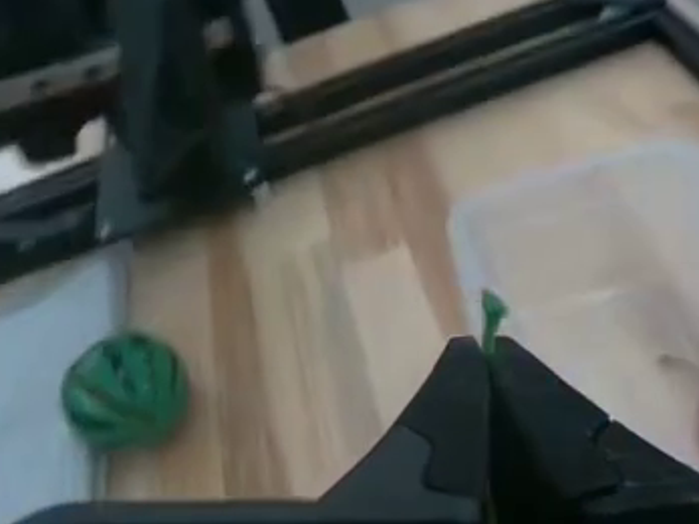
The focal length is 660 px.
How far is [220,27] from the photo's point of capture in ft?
0.874

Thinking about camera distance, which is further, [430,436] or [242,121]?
[242,121]

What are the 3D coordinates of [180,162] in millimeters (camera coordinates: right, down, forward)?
(-115, -69, 465)

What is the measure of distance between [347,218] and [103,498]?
0.212 m

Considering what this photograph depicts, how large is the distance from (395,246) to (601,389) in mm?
154

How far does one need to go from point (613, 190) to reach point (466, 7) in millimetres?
254

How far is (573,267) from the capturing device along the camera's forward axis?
14.00 inches

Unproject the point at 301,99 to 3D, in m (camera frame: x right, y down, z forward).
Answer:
(-0.035, -0.124, 0.503)

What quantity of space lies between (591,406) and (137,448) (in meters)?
0.339

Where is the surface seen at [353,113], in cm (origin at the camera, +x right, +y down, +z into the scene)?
(0.4, -10.9, 48.3)

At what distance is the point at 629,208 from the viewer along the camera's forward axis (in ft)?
1.209

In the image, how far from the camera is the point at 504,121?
447 mm

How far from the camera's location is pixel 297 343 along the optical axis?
1.253ft

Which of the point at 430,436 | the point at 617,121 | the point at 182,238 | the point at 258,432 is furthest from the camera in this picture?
the point at 182,238

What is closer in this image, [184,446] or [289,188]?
[184,446]

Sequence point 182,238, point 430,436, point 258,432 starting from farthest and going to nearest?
point 182,238 → point 258,432 → point 430,436

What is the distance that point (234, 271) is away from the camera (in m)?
0.435

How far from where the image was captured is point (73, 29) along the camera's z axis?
255 mm

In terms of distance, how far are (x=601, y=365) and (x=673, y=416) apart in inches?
1.62

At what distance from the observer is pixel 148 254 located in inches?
18.51

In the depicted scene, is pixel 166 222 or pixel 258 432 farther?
pixel 166 222

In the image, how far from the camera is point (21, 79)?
0.835ft

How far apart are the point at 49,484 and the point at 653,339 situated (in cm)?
32.1
